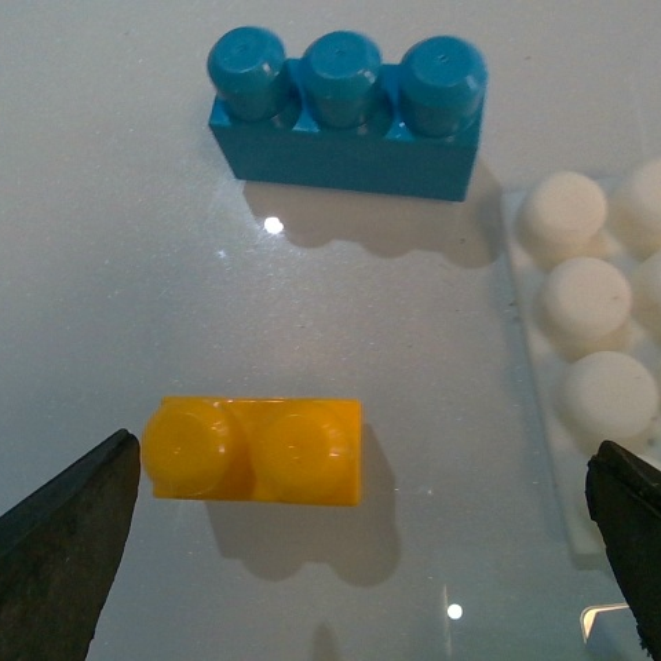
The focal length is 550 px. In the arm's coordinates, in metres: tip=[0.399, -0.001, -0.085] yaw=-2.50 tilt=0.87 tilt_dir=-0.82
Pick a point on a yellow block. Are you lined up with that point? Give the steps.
Yellow block: at (254, 449)
Spot straight below the gripper: (365, 478)
Error right in the picture ≈ -0.029 m
Error up in the picture ≈ 0.007 m
Picture right, in the arm's axes = (cos(yaw), sin(yaw)) = (cos(-2.50), sin(-2.50)) = (-0.801, -0.598)
Picture up, in the arm's axes = (-sin(yaw), cos(yaw)) = (0.598, -0.801)
Move = error right * picture right + error up * picture up = -0.029 * (-0.801, -0.598) + 0.007 * (0.598, -0.801) = (0.027, 0.012) m
New position = tip + move = (0.399, -0.001) + (0.027, 0.012) = (0.426, 0.011) m
Distance to move = sqrt(0.027^2 + 0.012^2) = 0.030 m
Lined up (within 0.02 m)? 0.030 >= 0.02, so no
